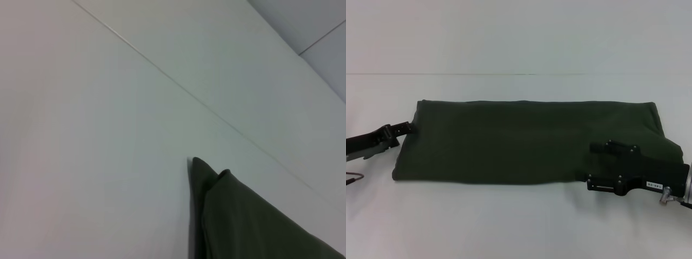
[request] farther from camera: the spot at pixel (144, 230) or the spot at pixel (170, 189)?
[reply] The spot at pixel (170, 189).
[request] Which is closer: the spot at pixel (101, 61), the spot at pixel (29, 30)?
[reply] The spot at pixel (29, 30).
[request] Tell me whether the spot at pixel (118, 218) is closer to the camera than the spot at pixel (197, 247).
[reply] Yes.
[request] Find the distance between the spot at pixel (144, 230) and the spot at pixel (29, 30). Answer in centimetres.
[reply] 16.2 cm.
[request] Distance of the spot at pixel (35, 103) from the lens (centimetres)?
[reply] 20.7 cm.
